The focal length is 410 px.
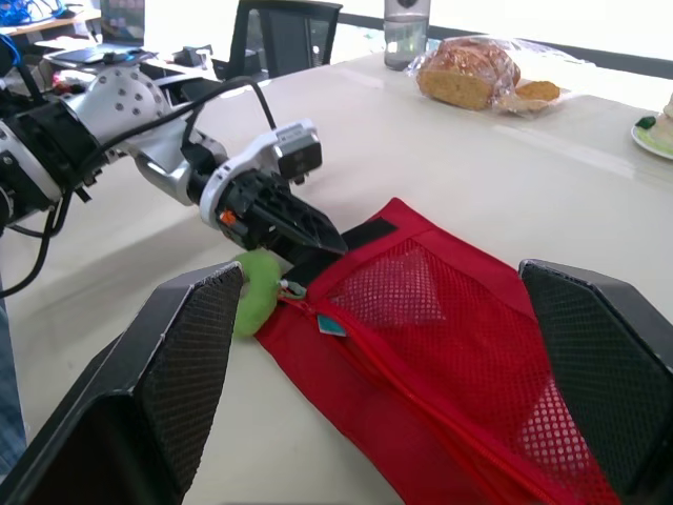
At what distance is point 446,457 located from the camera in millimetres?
215

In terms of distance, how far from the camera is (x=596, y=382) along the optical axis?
72mm

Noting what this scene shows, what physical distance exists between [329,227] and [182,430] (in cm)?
25.3

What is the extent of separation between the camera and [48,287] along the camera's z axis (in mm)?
351

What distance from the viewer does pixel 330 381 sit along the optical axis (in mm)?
260

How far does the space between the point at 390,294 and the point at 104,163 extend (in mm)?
241

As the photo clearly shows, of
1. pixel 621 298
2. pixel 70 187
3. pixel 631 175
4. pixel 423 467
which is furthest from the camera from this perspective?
pixel 631 175

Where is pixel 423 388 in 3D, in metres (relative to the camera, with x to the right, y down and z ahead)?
(0.050, 0.081, 0.243)

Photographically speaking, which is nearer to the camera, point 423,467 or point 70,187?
point 423,467

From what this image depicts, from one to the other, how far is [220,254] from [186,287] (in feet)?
1.001

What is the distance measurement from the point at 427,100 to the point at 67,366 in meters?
0.574

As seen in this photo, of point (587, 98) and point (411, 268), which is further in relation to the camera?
point (587, 98)

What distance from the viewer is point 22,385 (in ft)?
0.918

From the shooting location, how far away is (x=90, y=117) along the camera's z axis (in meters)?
0.299

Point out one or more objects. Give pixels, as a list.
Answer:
- black strip (347, 236)

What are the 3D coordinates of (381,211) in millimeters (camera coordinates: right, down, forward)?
(40, -37, 388)

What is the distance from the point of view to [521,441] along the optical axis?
21.6cm

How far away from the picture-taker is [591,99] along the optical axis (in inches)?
23.50
